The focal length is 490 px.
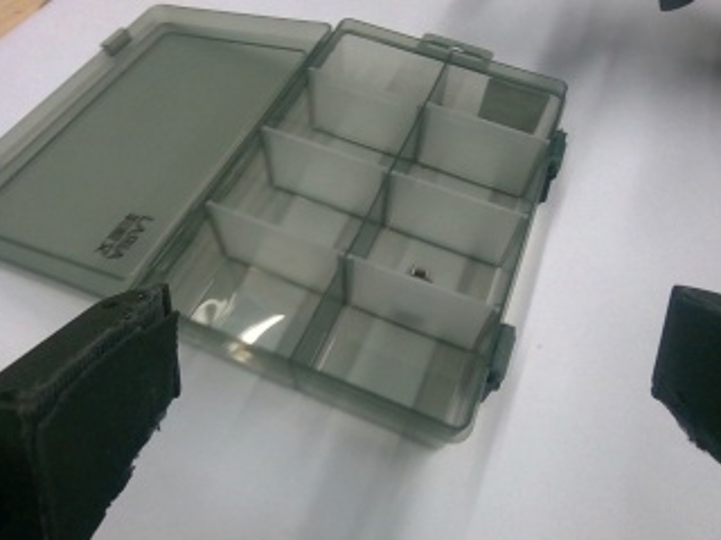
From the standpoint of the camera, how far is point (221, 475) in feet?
0.630

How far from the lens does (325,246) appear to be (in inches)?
7.71

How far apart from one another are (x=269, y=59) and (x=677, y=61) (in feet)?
0.911

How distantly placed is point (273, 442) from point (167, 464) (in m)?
0.042

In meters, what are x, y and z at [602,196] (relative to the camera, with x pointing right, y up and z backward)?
(0.136, 0.041, -0.270)

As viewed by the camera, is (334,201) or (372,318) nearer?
(372,318)

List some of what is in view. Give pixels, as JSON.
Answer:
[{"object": "box", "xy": [368, 237]}]

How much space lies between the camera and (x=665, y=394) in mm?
87

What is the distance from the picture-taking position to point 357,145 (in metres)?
0.282

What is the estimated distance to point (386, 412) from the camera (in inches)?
6.67

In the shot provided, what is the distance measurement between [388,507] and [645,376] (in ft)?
0.425

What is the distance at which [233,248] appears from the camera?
22.9 centimetres

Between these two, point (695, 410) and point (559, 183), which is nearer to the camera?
point (695, 410)

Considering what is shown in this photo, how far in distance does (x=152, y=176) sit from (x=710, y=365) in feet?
0.833

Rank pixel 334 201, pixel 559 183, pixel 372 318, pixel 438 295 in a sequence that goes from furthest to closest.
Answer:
pixel 559 183 > pixel 334 201 > pixel 372 318 > pixel 438 295

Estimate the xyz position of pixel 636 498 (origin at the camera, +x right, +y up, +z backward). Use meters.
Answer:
(0.111, -0.092, -0.192)

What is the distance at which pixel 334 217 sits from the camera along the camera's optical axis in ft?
0.834

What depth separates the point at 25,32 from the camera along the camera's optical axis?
12.78 inches
